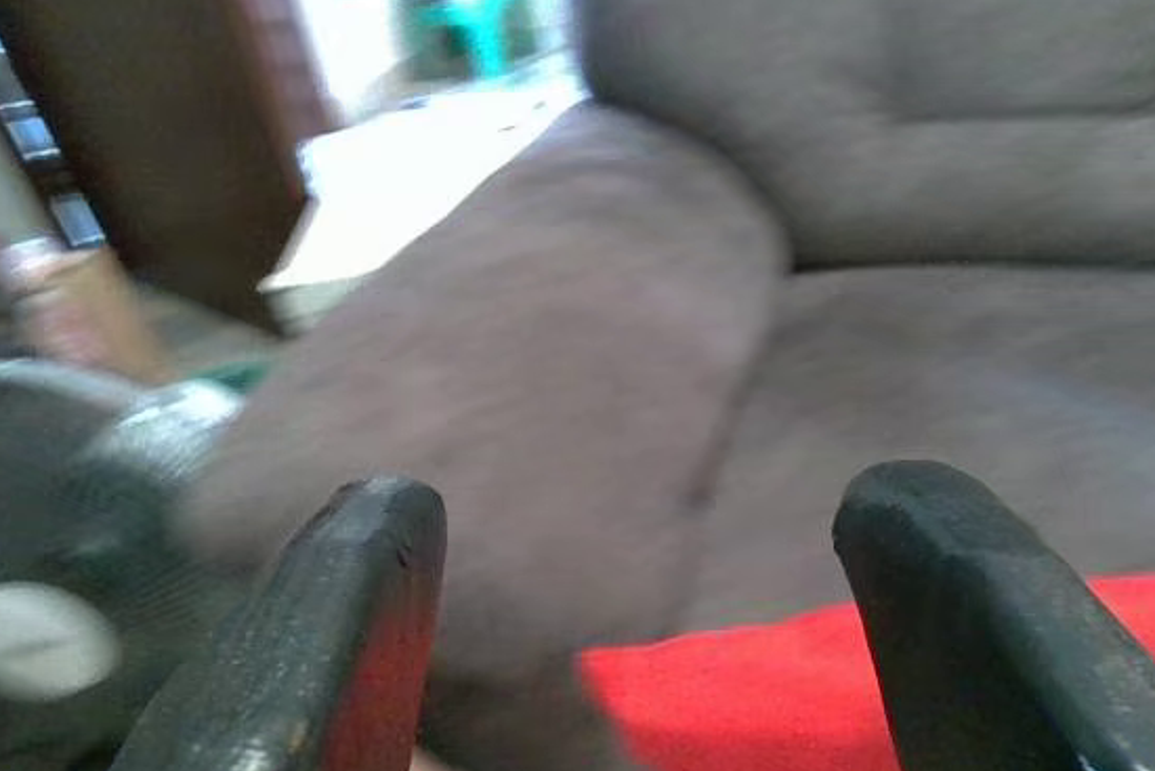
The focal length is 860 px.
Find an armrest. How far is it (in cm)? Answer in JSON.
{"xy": [542, 362], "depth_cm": 45.7}
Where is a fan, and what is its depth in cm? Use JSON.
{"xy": [61, 599], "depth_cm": 56.7}
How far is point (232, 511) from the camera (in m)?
0.38
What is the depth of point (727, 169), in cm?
78.9
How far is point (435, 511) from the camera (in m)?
0.10
